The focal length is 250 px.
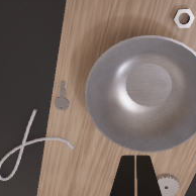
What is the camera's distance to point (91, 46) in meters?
0.39

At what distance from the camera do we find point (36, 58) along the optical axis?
41.5cm

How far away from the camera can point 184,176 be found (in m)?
0.47

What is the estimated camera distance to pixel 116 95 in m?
0.41
